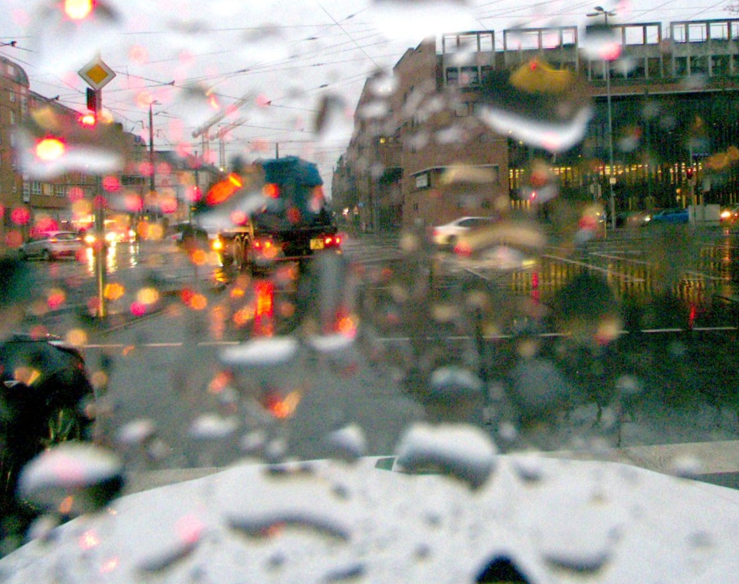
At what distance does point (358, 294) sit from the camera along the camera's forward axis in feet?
63.4

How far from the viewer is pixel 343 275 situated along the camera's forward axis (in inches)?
751

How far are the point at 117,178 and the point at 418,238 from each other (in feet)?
64.2

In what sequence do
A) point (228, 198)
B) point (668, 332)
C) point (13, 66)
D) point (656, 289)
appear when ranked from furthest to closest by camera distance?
point (656, 289) > point (228, 198) > point (13, 66) > point (668, 332)

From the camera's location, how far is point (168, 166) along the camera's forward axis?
11245mm

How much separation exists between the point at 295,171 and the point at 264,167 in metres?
0.91

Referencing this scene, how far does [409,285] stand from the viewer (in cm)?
1408

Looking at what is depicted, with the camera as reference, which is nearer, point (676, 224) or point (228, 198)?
point (228, 198)

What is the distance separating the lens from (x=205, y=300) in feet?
40.9

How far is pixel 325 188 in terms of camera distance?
762 inches

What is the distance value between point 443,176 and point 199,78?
2275 inches

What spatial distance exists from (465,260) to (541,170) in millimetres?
37711

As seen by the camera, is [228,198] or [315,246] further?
[228,198]

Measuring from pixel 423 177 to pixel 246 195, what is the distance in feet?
179

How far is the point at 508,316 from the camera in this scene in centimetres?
976

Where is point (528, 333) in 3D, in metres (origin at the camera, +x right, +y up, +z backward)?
(2.00, -0.50, -8.08)

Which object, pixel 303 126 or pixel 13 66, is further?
pixel 303 126

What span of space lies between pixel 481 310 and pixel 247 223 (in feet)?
34.2

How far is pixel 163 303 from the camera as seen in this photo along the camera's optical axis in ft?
38.3

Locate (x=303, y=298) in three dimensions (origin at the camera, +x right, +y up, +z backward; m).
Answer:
(-1.90, -0.16, -19.39)

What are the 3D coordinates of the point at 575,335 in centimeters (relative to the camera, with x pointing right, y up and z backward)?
(251, -52, -783)

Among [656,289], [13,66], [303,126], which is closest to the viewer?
[13,66]

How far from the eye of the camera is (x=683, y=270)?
16.1 meters
